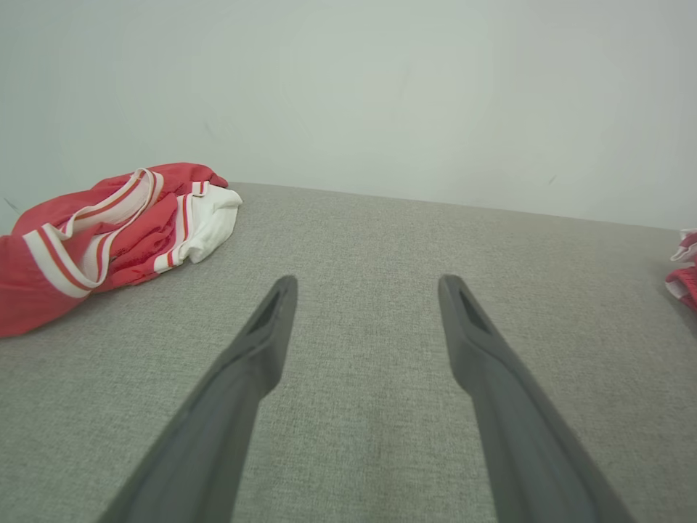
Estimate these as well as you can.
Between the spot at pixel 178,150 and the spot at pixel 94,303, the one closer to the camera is the spot at pixel 94,303.
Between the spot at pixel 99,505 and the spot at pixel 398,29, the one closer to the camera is the spot at pixel 99,505.
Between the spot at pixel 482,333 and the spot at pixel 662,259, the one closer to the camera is the spot at pixel 482,333.
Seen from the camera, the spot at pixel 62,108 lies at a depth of 60.6 cm.
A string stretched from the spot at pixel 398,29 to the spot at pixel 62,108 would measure 57.6 cm.
